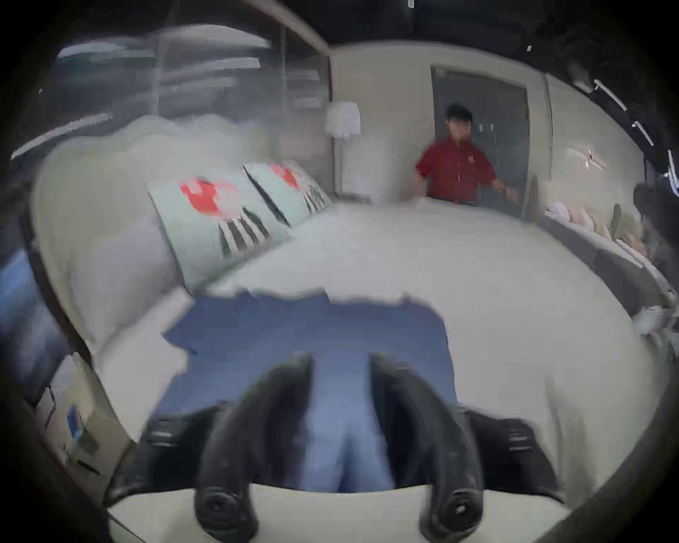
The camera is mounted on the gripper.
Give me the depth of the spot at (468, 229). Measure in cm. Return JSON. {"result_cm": 79.0}
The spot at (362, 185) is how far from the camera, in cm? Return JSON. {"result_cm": 261.7}
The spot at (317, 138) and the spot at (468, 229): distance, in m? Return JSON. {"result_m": 1.968}
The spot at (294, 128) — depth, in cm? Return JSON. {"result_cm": 154.3}
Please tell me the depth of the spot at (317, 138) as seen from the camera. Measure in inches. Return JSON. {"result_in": 77.4}
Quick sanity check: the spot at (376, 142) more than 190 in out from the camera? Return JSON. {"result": false}
